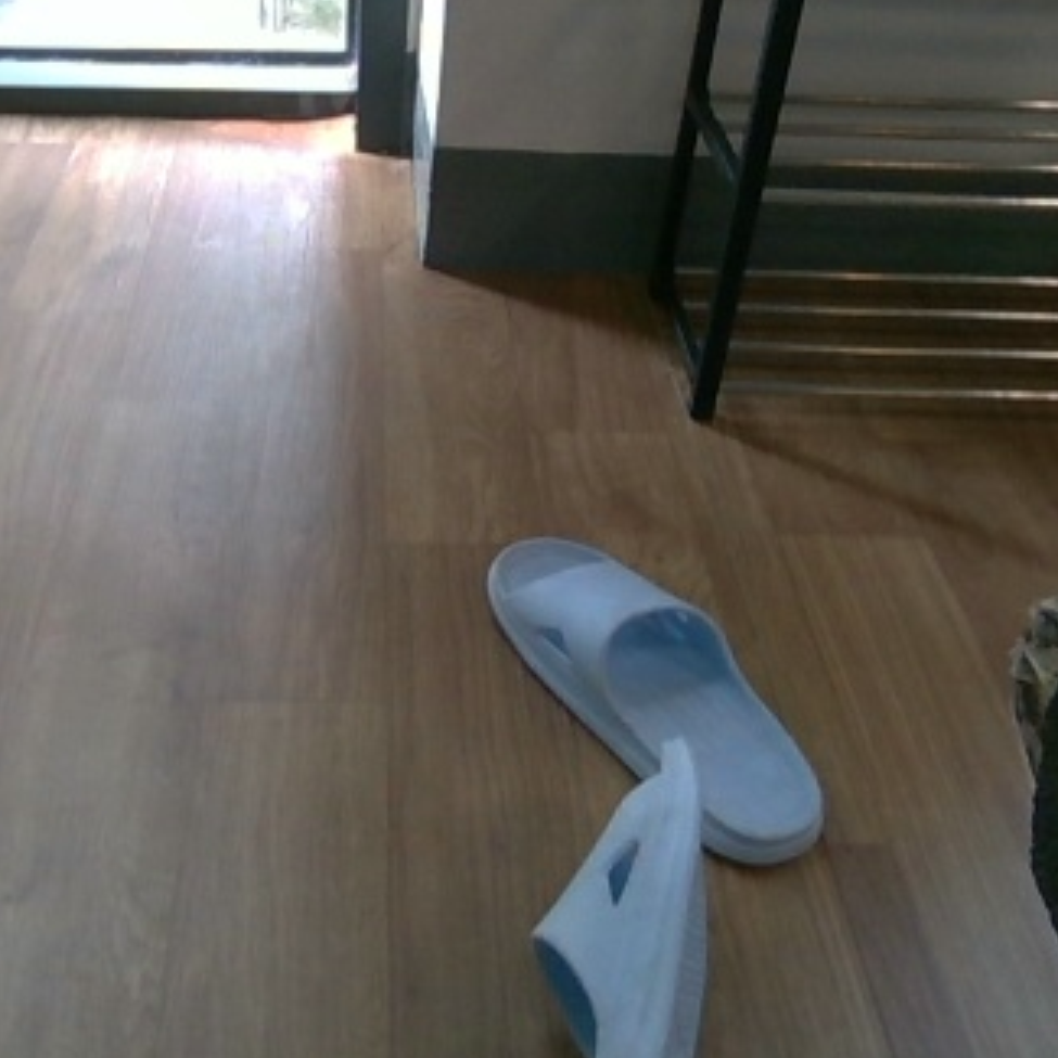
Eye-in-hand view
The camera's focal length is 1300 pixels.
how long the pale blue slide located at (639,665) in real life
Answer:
About 24.1 centimeters
